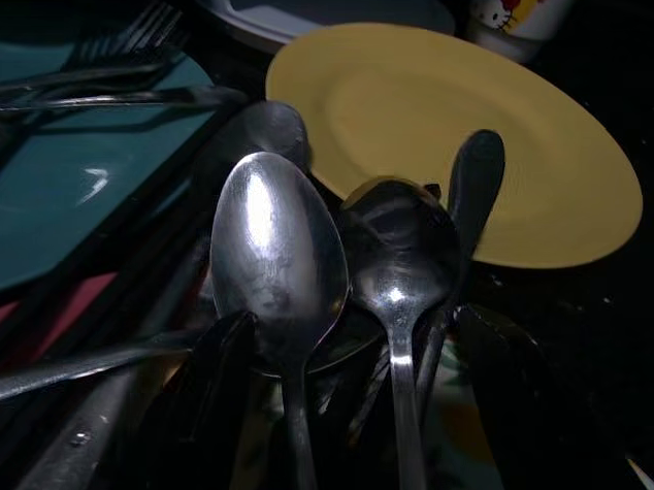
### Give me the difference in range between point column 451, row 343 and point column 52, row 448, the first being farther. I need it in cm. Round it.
3 centimeters

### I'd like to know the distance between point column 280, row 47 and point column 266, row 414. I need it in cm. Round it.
25 centimeters

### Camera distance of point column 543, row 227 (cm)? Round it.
21 centimeters

